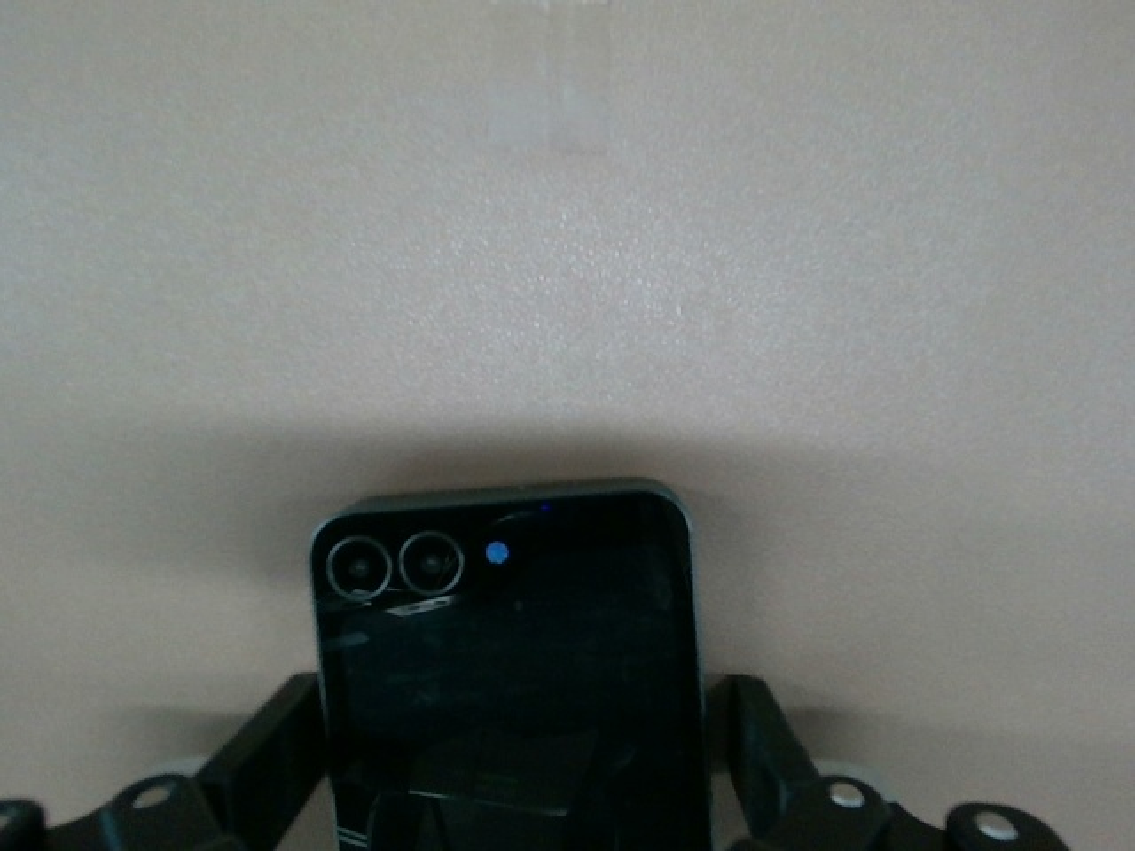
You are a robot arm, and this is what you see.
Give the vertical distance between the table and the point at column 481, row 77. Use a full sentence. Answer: Measured up from the table, the point at column 481, row 77 is at 0 millimeters.
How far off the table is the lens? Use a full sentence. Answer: The camera is 136 millimeters above the table.
